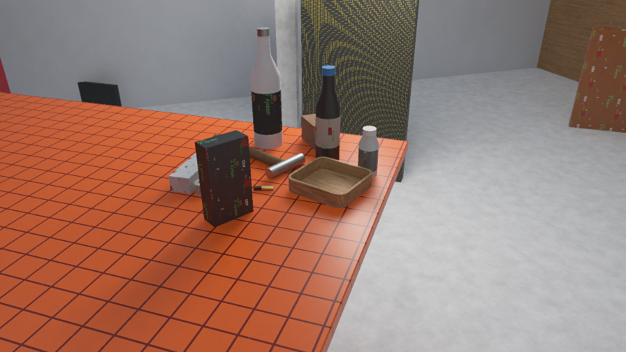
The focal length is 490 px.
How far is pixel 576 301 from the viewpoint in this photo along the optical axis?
5.798 ft

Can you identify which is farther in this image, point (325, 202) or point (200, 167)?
point (325, 202)

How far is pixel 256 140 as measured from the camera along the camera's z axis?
1.279 metres

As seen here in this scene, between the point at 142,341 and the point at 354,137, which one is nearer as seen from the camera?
the point at 142,341

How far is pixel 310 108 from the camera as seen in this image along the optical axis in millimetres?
2569

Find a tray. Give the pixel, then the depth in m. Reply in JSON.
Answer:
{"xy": [330, 180], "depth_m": 1.111}

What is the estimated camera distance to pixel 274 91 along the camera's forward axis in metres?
1.214

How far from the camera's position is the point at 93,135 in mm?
1364

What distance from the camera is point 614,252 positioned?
2.031 metres

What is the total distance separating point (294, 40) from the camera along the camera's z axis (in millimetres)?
2654

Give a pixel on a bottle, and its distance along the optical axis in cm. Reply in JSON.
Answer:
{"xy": [369, 150], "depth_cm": 109.5}

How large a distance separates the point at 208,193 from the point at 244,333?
30.7cm

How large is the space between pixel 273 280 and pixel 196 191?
34.4cm

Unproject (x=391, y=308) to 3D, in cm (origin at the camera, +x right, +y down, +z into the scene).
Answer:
(28.0, 47.2, 173.9)

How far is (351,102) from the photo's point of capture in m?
2.481

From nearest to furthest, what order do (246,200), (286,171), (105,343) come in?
(105,343) < (246,200) < (286,171)

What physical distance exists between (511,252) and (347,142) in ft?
3.622

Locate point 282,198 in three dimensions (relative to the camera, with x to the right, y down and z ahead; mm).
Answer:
(-65, 47, 1047)

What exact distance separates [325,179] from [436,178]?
5.404 feet
